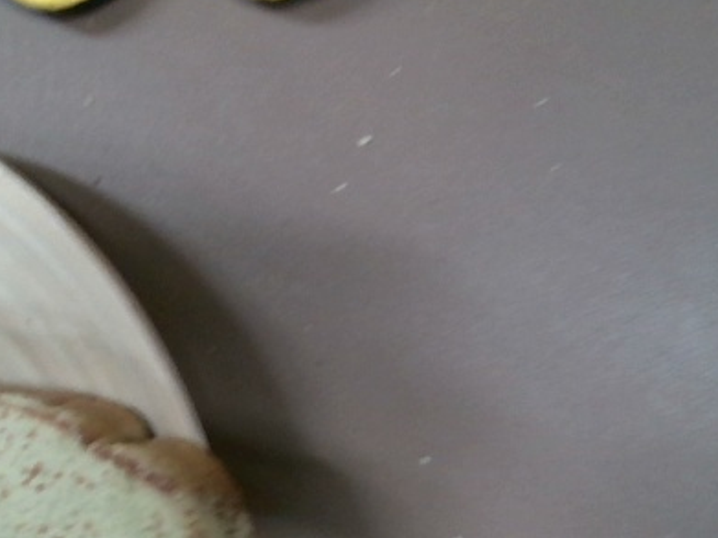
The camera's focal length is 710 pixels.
distance camera pixel (695, 397)
Options: 205 mm | 123 mm
-> 205 mm
What depth does the camera see pixel (197, 371) at?
Options: 215 mm | 148 mm | 102 mm
-> 215 mm
Quick one: depth of pixel (85, 302)?
Options: 184 mm | 292 mm | 72 mm | 115 mm
-> 184 mm
If I'm looking through this camera, how far away is pixel (43, 369)?
Options: 396 mm | 135 mm | 277 mm | 193 mm
-> 193 mm
How far back from the lens is pixel (235, 26)?
Options: 217 mm | 100 mm
-> 217 mm
